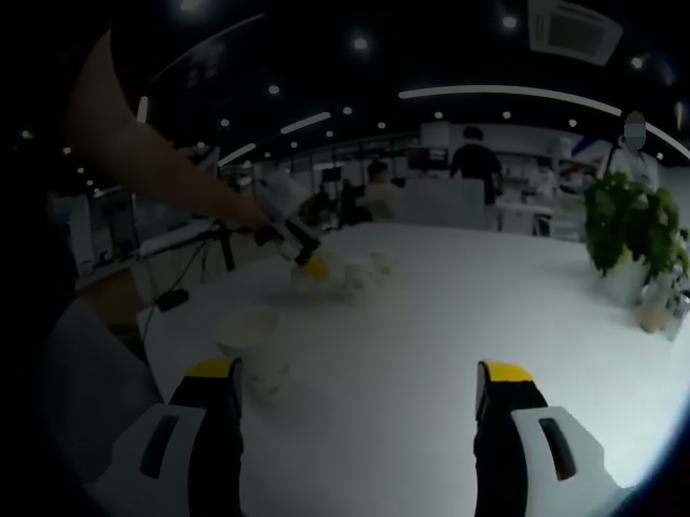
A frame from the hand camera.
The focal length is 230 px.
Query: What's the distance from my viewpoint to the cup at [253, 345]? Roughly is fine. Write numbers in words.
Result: seven inches
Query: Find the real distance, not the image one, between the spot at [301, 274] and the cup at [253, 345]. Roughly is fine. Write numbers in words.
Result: ten inches
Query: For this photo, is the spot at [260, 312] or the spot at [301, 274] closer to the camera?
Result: the spot at [260, 312]
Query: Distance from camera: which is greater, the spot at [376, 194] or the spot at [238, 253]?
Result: the spot at [238, 253]
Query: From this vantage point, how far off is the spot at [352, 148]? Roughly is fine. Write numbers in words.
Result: two hundred twelve inches
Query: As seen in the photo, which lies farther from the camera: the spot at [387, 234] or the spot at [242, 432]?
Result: the spot at [387, 234]
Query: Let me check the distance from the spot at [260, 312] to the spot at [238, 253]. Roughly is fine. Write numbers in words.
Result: one hundred seventy-seven inches
